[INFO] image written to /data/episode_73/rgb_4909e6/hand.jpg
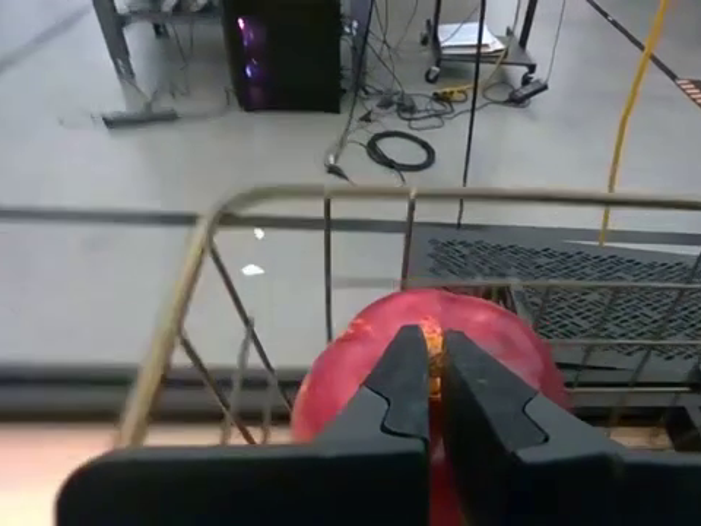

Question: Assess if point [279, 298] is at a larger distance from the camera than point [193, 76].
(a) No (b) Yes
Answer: (a) No

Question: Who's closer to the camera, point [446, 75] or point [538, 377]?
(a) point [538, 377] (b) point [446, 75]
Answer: (a) point [538, 377]

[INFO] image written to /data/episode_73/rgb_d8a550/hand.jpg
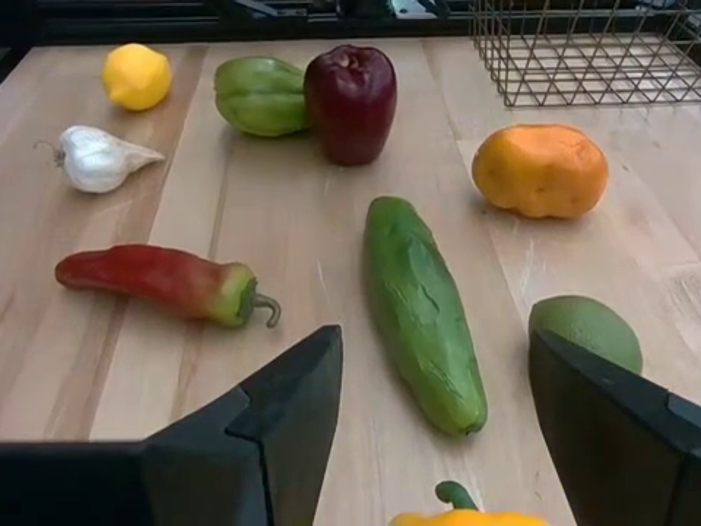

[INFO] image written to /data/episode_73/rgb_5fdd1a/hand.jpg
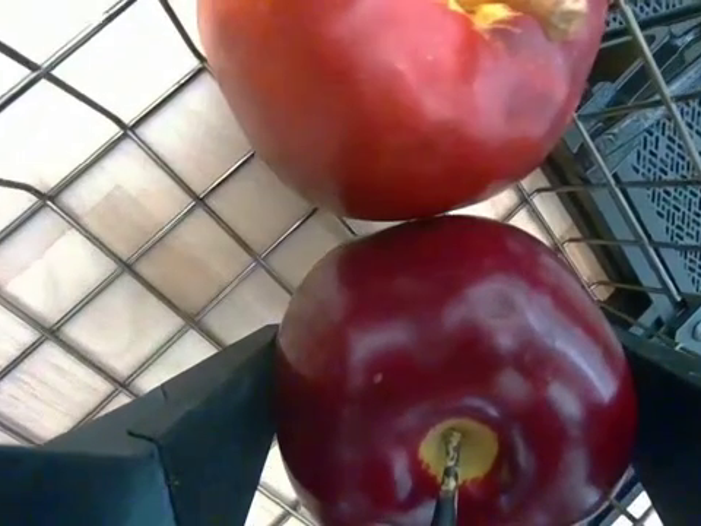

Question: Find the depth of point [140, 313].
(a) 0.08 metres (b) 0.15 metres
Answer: (b) 0.15 metres

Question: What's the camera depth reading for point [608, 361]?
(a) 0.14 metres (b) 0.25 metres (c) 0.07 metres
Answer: (c) 0.07 metres

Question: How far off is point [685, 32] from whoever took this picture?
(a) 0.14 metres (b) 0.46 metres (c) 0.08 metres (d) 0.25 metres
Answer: (a) 0.14 metres

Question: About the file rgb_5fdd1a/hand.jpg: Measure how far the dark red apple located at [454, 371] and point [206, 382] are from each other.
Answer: 0.04 metres

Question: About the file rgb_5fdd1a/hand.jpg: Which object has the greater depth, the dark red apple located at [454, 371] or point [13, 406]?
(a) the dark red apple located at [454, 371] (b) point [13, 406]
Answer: (b) point [13, 406]

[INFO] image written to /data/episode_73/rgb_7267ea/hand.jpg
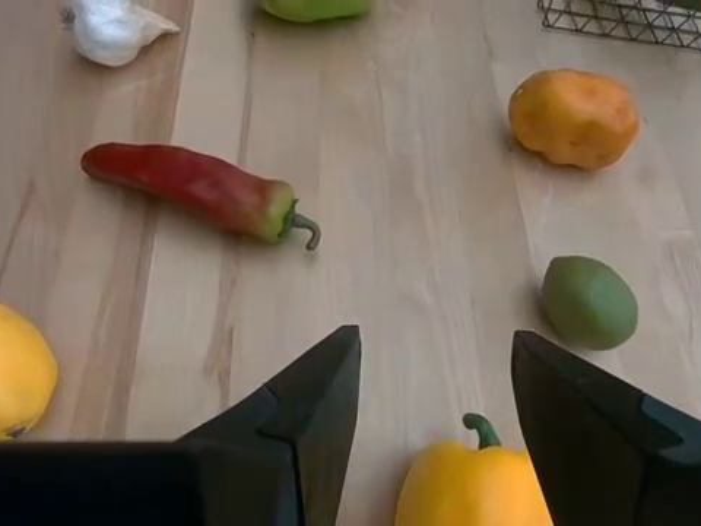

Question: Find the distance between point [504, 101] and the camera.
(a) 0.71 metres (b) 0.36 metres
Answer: (b) 0.36 metres

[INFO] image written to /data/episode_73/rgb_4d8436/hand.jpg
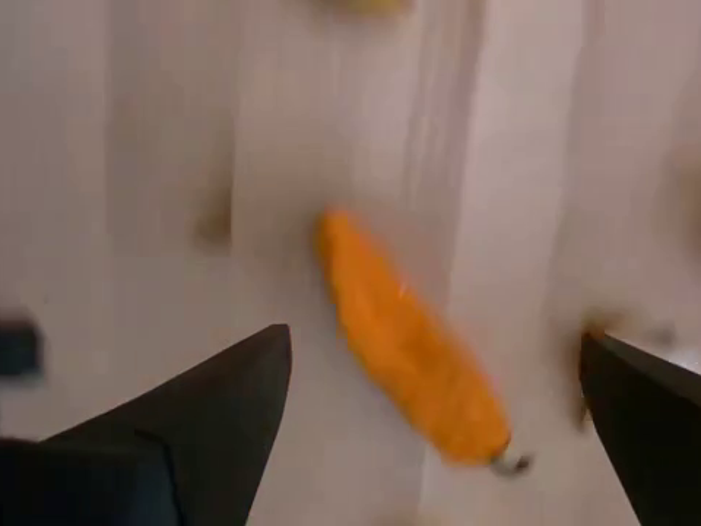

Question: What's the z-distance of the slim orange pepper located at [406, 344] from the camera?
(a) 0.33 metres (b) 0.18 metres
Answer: (b) 0.18 metres

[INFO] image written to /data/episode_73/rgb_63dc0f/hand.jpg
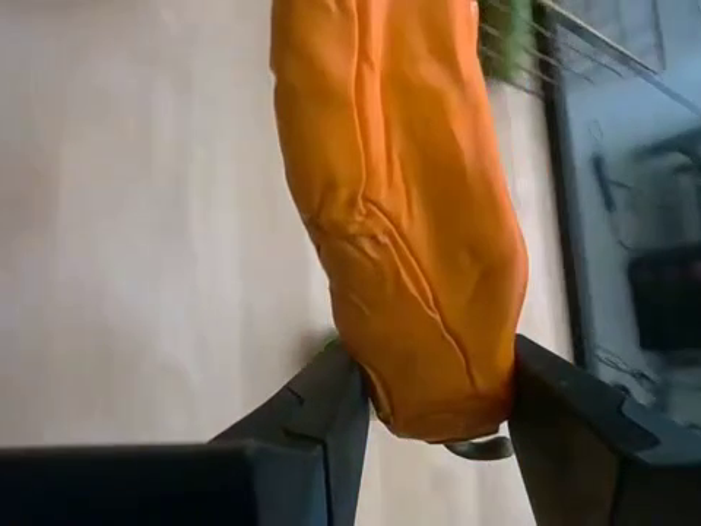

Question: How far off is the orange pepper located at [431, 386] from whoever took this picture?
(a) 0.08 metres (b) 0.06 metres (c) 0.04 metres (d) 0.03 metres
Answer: (a) 0.08 metres

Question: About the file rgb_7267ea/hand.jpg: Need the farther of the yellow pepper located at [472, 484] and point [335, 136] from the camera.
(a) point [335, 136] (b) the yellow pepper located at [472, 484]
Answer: (a) point [335, 136]

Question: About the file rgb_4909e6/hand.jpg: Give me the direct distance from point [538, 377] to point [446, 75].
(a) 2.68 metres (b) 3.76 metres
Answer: (a) 2.68 metres

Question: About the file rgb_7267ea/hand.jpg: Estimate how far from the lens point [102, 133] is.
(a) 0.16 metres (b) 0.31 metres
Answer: (b) 0.31 metres

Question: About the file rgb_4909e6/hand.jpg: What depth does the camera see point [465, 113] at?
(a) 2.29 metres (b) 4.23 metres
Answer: (a) 2.29 metres

